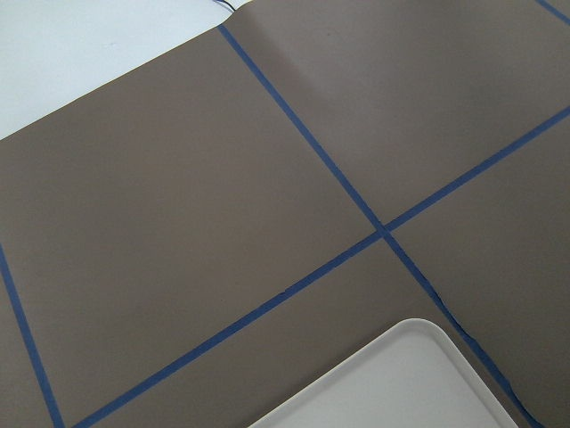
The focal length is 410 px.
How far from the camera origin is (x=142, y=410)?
0.424 metres

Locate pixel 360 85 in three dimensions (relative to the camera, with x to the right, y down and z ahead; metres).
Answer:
(0.100, -0.176, 0.557)

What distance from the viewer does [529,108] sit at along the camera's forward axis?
0.521 m

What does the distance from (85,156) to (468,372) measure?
523 millimetres

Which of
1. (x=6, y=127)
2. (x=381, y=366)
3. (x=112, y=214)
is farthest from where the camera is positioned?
(x=6, y=127)

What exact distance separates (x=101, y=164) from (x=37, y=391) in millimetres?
277

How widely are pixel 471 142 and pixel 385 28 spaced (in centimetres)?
21.3

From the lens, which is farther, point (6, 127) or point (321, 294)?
point (6, 127)

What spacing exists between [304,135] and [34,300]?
0.378 metres

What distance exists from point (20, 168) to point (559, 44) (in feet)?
2.443

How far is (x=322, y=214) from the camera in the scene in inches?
19.28

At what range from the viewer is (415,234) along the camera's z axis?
0.470 metres

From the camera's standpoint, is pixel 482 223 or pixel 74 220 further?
pixel 74 220

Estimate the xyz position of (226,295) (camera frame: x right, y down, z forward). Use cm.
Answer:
(-6.6, 8.8, 46.3)

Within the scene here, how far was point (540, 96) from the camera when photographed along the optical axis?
20.69 inches

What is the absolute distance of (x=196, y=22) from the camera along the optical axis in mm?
774

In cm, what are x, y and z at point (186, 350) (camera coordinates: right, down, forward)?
(-10.6, 14.4, 44.3)

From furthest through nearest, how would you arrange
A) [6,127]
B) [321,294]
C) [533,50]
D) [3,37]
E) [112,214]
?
1. [3,37]
2. [6,127]
3. [533,50]
4. [112,214]
5. [321,294]

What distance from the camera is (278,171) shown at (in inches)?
20.37

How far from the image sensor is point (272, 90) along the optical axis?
56.7 centimetres

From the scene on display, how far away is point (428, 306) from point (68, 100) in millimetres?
672

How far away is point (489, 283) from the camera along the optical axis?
0.442 meters

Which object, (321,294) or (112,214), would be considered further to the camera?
(112,214)
